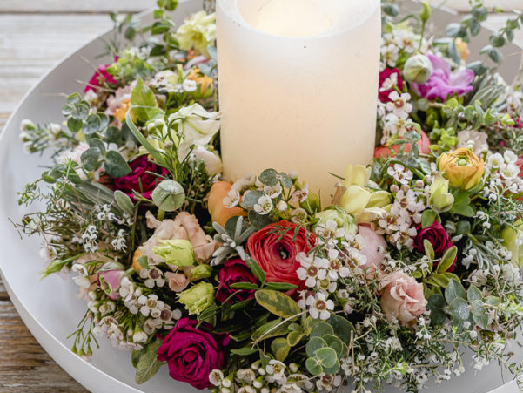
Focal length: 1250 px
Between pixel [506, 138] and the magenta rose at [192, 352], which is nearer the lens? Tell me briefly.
Closer: the magenta rose at [192, 352]
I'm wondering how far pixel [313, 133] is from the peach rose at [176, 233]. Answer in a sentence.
It's about 0.098 meters.
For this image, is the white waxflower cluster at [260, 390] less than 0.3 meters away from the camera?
No.
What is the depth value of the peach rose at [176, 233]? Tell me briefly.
0.714 meters, roughly.
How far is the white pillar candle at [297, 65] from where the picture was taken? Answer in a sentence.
The white pillar candle at [297, 65] sits about 0.694 meters away.
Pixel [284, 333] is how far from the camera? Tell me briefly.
About 0.677 meters from the camera.
